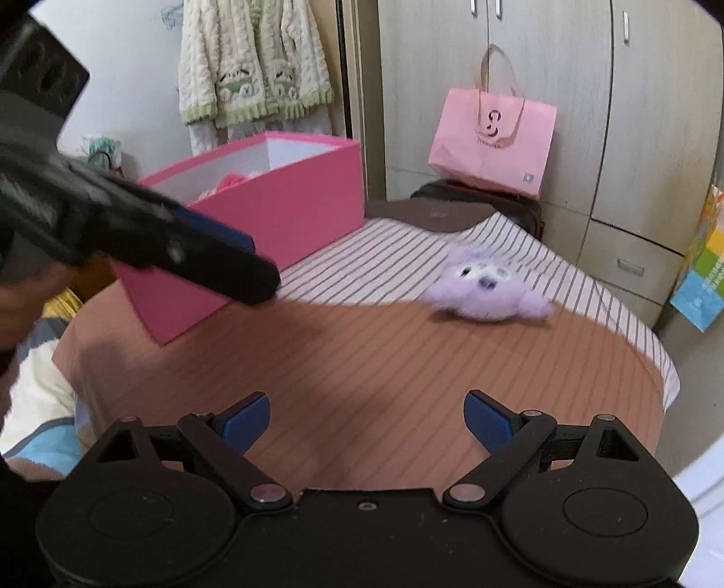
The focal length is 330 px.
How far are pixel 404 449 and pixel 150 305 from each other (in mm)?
232

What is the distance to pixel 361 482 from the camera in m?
0.184

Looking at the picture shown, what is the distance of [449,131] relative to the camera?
2.615ft

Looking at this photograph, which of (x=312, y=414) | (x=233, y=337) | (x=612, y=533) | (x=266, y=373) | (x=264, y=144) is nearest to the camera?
(x=612, y=533)

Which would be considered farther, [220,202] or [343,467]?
[220,202]

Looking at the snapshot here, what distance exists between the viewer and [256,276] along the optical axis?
0.115 metres

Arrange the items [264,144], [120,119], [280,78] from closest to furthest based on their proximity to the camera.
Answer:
[264,144], [280,78], [120,119]

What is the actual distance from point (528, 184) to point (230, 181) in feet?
2.271

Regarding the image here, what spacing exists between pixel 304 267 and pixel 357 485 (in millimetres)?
237

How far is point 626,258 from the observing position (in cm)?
79.0

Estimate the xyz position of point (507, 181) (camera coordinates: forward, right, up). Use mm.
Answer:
(743, 354, 346)

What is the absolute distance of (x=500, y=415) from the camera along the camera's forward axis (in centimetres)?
10.3

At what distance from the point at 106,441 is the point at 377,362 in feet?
0.668

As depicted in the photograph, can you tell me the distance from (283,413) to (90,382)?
20.9 centimetres

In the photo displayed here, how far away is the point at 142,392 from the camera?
234 millimetres

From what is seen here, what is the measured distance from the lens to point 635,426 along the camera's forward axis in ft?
0.628

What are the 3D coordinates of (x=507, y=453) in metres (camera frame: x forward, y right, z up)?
(0.072, 0.034, -0.032)

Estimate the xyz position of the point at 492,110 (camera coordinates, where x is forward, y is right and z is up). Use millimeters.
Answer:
(717, 334, 550)

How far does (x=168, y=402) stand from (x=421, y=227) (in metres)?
0.385

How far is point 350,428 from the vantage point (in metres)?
0.213

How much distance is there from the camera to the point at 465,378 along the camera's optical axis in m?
0.238

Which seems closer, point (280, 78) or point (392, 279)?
point (392, 279)
